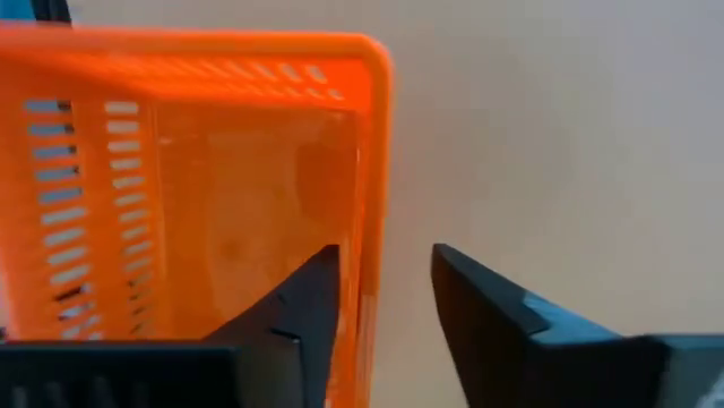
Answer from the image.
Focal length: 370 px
What's the range from the camera to point (33, 44)? A rough figure will do.
Answer:
about 102 millimetres
Check whether the distance from the camera to point (697, 82) is below 56 millimetres.
Answer:
no
What's the distance to point (507, 124) from the camera position? A rough figure will do.
Answer:
about 138 millimetres
What's the distance to point (523, 108) from the camera position? A rough figure will do.
Answer:
about 135 millimetres
